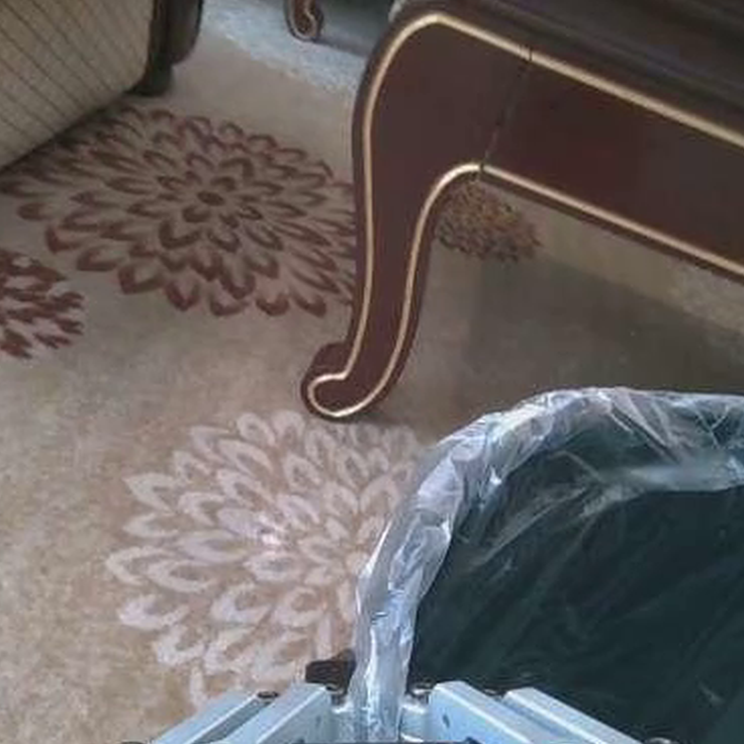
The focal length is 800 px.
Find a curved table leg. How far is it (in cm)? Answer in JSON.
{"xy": [425, 132], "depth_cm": 66.5}
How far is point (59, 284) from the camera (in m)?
0.914
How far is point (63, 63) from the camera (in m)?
0.994
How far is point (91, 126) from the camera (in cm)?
119.9
